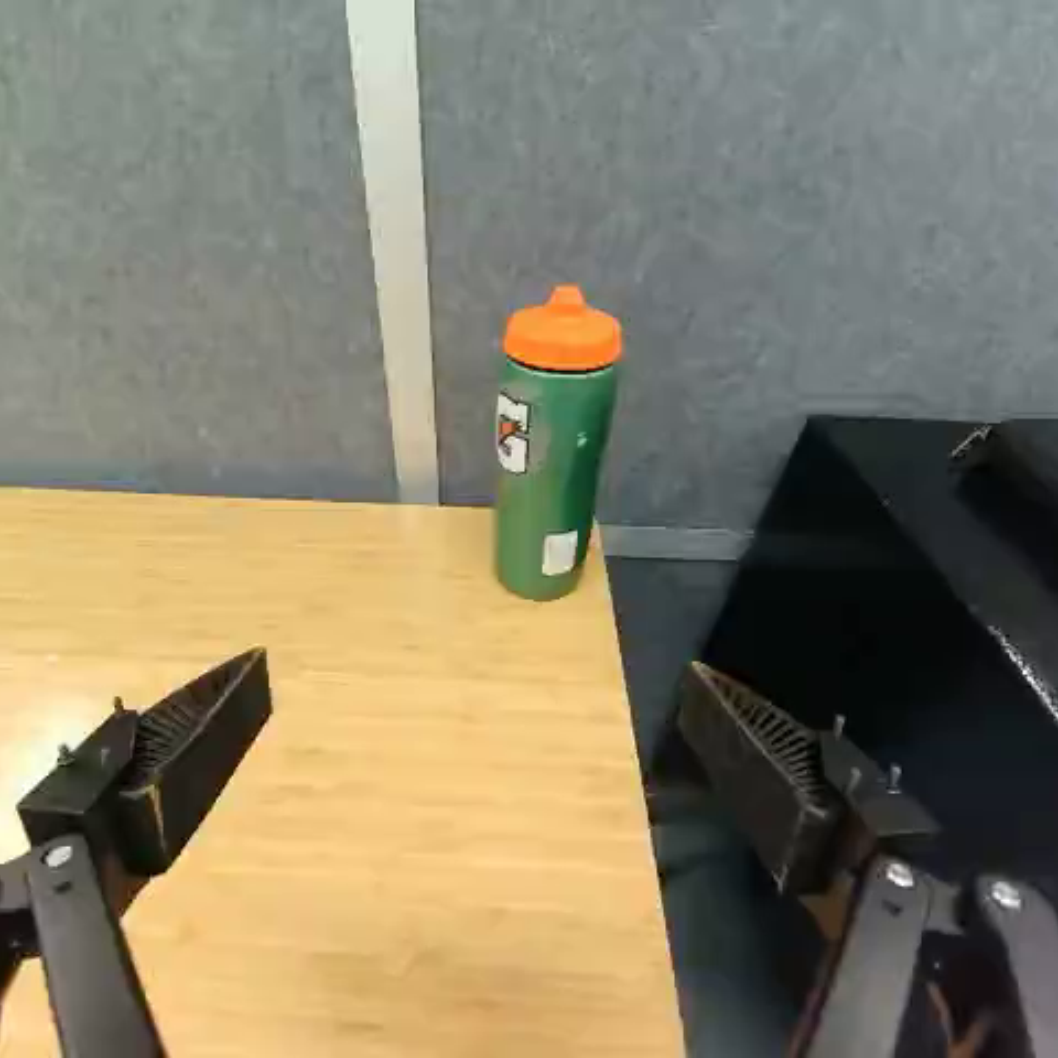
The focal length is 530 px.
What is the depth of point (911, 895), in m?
0.098
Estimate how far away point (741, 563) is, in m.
0.561
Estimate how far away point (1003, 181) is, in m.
0.344
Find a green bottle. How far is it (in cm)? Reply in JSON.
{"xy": [558, 342], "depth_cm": 29.1}
